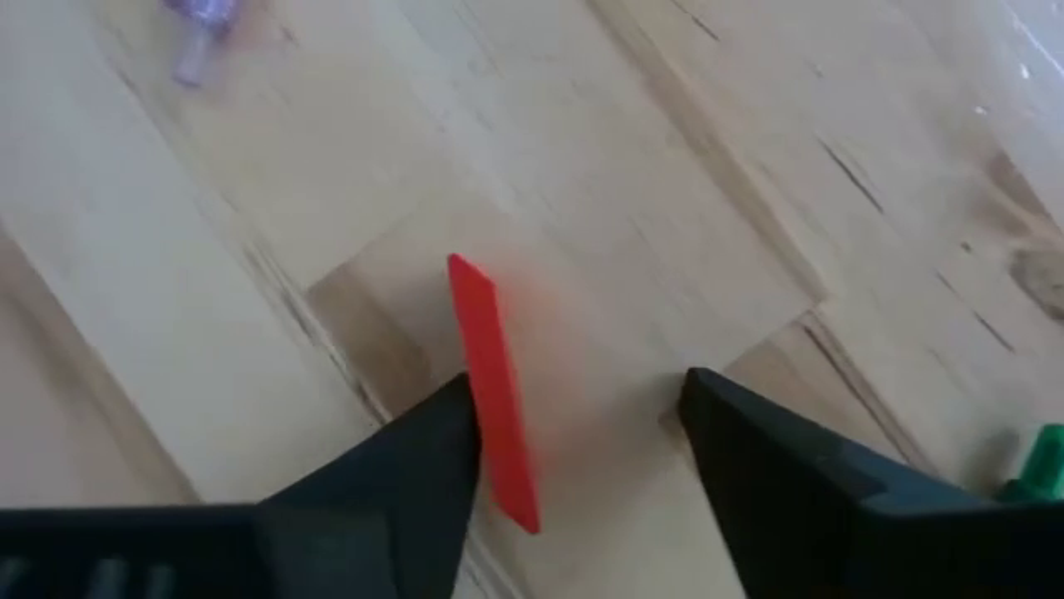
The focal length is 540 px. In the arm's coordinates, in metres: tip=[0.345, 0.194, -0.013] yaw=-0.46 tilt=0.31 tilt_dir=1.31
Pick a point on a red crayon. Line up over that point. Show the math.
Red crayon: pixel (491, 391)
Going straight down, the gripper lands at: (594, 391)
Offset right in the image ≈ -0.018 m
Offset up in the image ≈ 0.003 m
Image right, in the arm's axes = (cos(yaw), sin(yaw)) = (cos(-0.46), sin(-0.46)) = (0.896, -0.444)
Image up, in the arm's axes = (-sin(yaw), cos(yaw)) = (0.444, 0.896)
Move = offset right · image right + offset up · image up = -0.018 · (0.896, -0.444) + 0.003 · (0.444, 0.896) = (-0.015, 0.011) m
New position = tip + move = (0.345, 0.194) + (-0.015, 0.011) = (0.330, 0.205) m
Distance to move = √((-0.015)² + 0.011²) = 0.019 m
Lined up before moving (within 0.02 m)? 0.019 < 0.02, so yes
